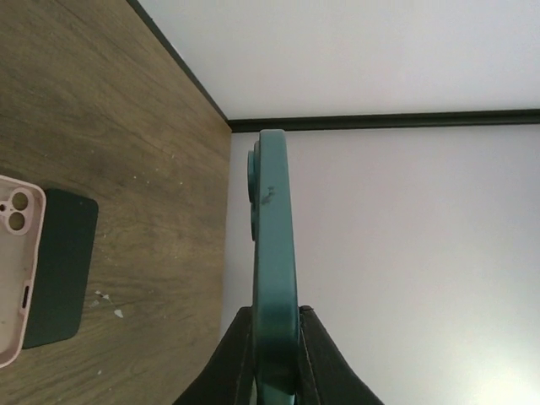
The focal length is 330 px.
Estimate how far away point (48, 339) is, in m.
0.312
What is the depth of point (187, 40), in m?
0.587
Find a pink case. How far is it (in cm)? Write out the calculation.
Pixel: (21, 198)
Endpoints: (22, 181), (22, 343)
Span in pixels = 343 − 181 = 162 px
Actual span ≈ 14.1 cm
Distance from the camera = focal length × actual span / span in pixels = 330 × 14.1 / 162 = 28.7 cm
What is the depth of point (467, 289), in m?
0.780
